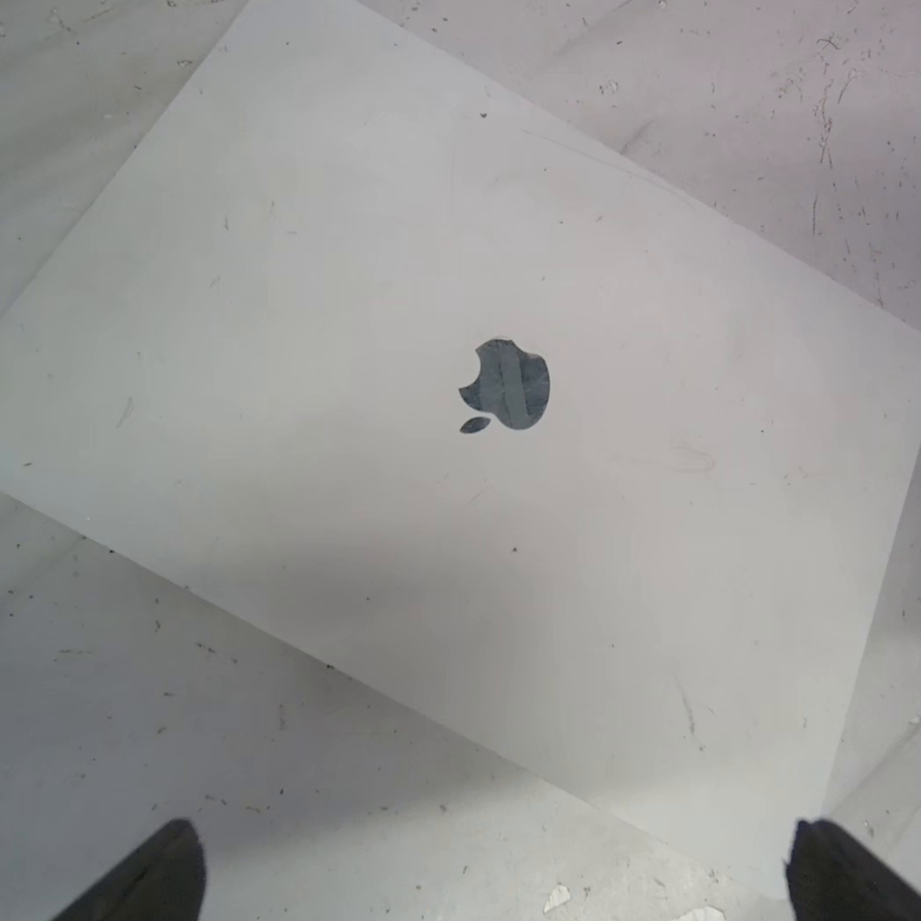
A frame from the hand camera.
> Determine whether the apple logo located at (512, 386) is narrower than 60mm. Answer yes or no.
yes
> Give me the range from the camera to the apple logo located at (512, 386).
It's about 8.2in away.
